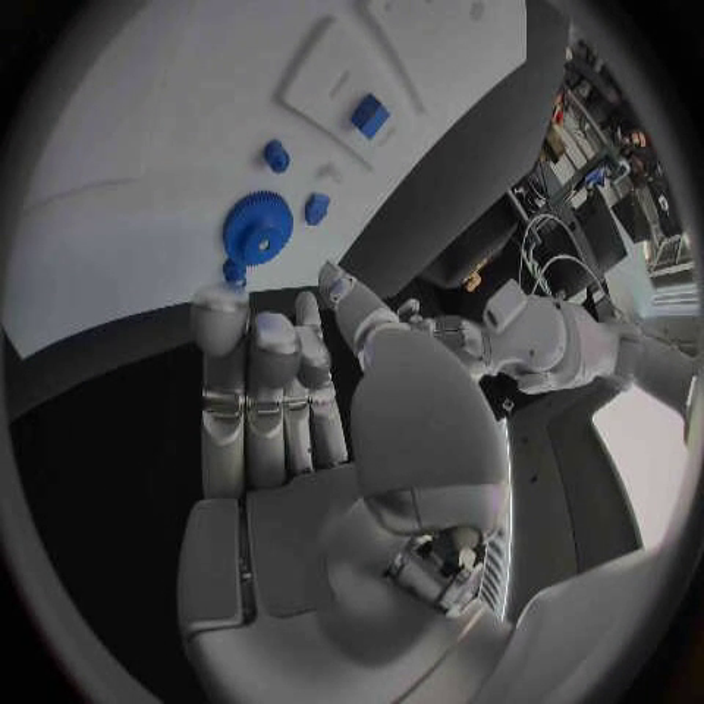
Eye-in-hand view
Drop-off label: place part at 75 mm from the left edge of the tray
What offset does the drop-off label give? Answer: The label gives 75 mm from the left edge of the tray.
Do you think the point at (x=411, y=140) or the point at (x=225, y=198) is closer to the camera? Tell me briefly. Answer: The point at (x=225, y=198), it seems.
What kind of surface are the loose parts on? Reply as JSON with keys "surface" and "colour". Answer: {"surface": "tabletop", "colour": "light grey or white"}
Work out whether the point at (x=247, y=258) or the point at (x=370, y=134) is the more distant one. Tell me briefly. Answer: The point at (x=247, y=258), it's more distant.
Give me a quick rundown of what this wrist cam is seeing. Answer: A pale robot hand with jointed fingers reaches toward a light-coloured work surface holding a few blue parts, including a toothed wheel. Another robot arm or hand is visible to the right, with cluttered shelves and cables in the background.
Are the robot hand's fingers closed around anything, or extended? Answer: Extended, not gripping anything
